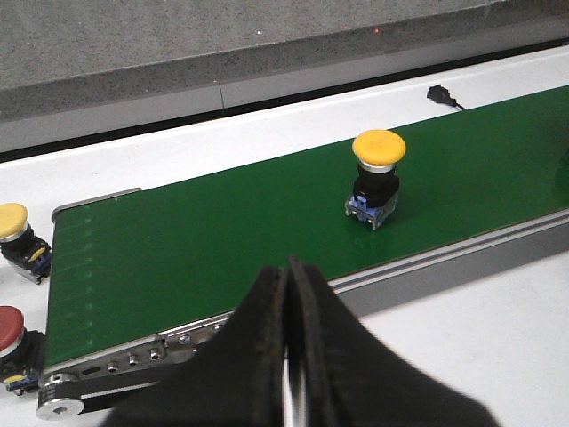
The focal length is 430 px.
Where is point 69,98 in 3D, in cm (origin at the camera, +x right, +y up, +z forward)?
(-25.3, 11.2, 51.6)

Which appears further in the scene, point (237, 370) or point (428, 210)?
point (428, 210)

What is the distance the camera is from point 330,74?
1.965 feet

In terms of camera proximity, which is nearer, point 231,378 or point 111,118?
point 231,378

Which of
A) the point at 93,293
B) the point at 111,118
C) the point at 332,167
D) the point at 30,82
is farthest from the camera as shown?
the point at 111,118

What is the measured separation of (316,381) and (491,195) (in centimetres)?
34.9

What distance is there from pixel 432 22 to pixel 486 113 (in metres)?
0.184

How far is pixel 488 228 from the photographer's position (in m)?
0.350

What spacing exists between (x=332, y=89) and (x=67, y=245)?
0.403m

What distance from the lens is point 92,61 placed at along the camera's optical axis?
51.8 centimetres

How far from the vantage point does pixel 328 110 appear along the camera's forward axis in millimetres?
588

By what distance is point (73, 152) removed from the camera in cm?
55.1

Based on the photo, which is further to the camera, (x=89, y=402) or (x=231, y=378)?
(x=89, y=402)

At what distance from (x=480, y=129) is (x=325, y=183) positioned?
172 mm

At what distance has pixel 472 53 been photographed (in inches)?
25.56

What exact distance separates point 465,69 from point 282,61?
279 millimetres

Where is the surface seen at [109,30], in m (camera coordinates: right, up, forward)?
(-0.219, 0.203, 0.548)

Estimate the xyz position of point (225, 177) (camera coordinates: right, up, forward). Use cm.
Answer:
(-5.6, 1.5, 41.0)

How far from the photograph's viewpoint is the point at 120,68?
505 millimetres

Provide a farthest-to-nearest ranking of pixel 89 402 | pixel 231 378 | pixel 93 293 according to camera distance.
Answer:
pixel 93 293
pixel 89 402
pixel 231 378

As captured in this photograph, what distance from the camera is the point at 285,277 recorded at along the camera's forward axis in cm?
11.2

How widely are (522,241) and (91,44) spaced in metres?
0.527

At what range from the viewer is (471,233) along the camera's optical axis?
0.347 m
